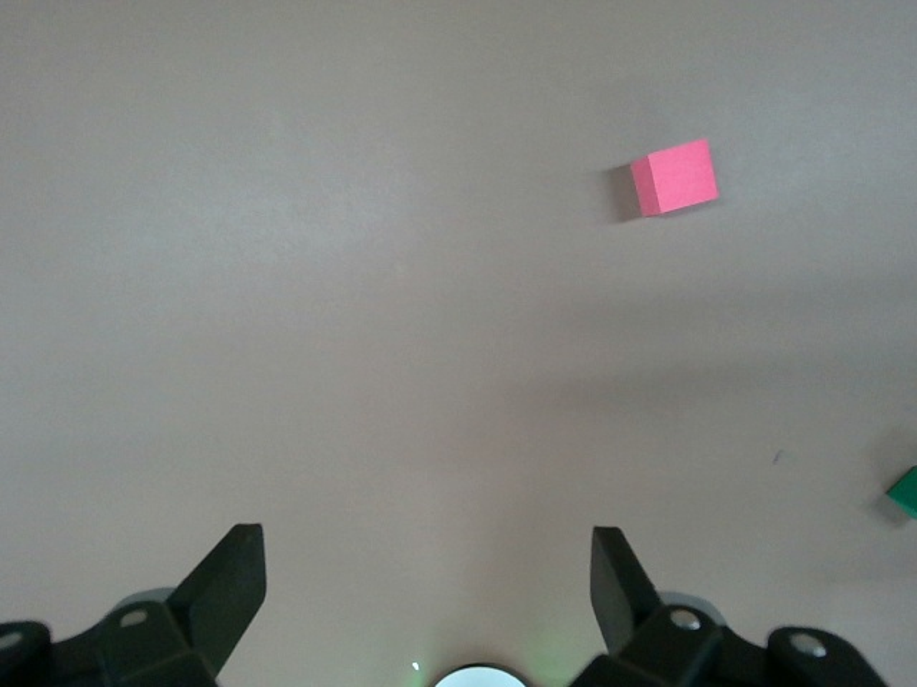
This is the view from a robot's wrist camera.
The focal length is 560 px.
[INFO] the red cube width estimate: 74 millimeters
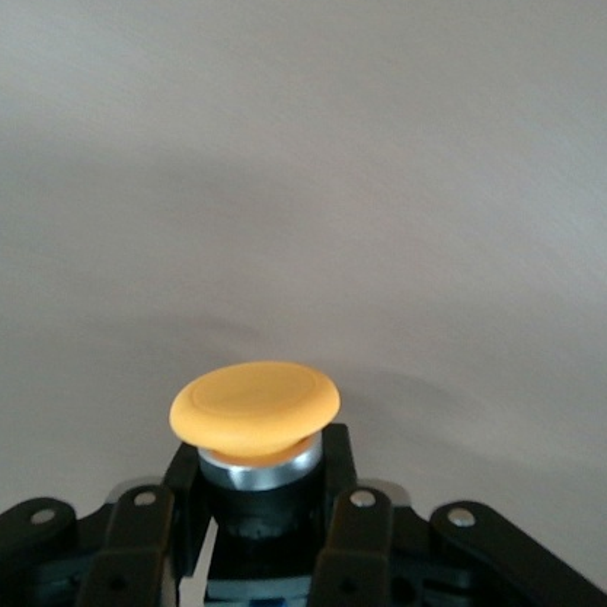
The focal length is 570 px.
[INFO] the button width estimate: 36 millimeters
